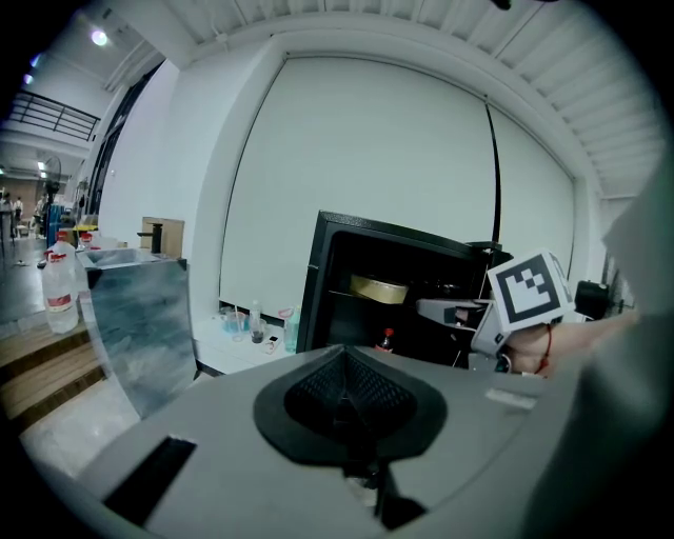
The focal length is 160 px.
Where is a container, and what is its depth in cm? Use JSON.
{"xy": [377, 288], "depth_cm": 37.4}
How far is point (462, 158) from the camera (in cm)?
72.2
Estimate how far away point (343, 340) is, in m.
0.621
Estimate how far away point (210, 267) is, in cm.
80.7
